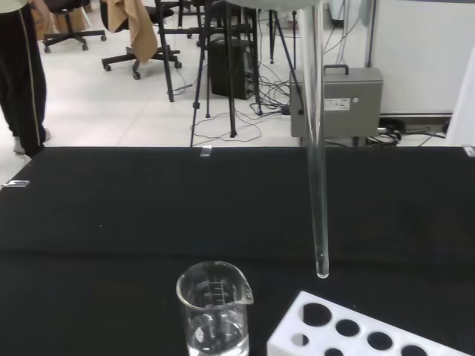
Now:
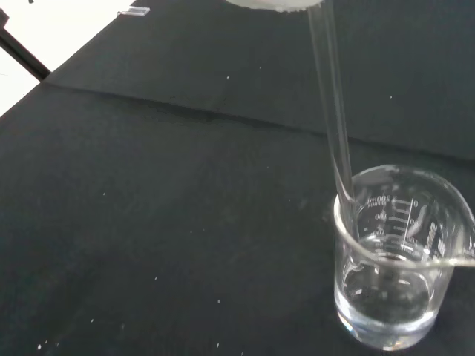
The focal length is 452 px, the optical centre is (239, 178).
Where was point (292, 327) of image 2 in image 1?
out of view
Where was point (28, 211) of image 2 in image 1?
out of view
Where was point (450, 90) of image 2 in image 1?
[250, 216]
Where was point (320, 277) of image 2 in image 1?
[180, 346]
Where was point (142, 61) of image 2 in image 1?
[29, 222]
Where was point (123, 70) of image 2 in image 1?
[13, 231]
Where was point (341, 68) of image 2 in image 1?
[182, 210]
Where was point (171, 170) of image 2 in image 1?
[65, 298]
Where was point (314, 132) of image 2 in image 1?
[168, 255]
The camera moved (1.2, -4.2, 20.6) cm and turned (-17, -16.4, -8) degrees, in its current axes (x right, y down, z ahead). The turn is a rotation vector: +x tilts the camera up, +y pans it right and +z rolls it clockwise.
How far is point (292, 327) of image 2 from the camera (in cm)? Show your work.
In image 1: out of view, so can't triangulate
Estimated depth ≈ 30.1 cm
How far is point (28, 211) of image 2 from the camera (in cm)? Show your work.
In image 1: out of view, so can't triangulate
Estimated depth ≈ 40.4 cm
